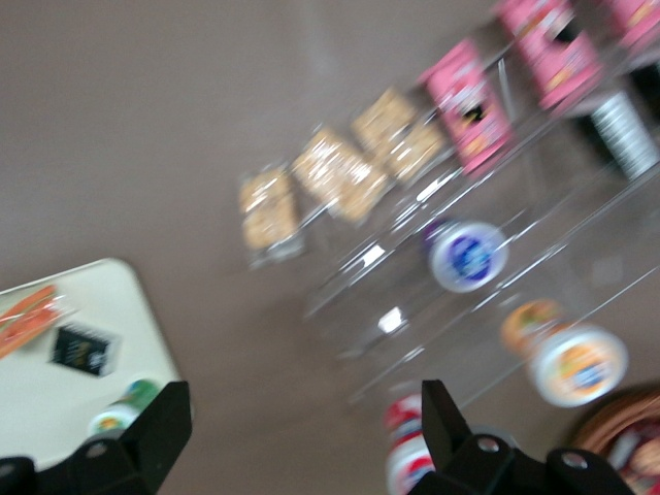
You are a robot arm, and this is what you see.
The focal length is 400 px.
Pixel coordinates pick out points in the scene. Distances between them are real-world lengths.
distance the point at (332, 199) to the point at (223, 369):
28.7 centimeters
the point at (306, 180) camera distance:
47.7 centimeters
camera depth of the point at (196, 383):
55.9 centimeters
the point at (211, 450) camera distance:
57.9 centimeters
estimated 3D distance, the point at (211, 450) to the point at (175, 236):
31.8 centimeters
more distant: the point at (223, 369) or the point at (504, 110):
the point at (223, 369)
camera range to the point at (332, 199):
47.0 centimeters
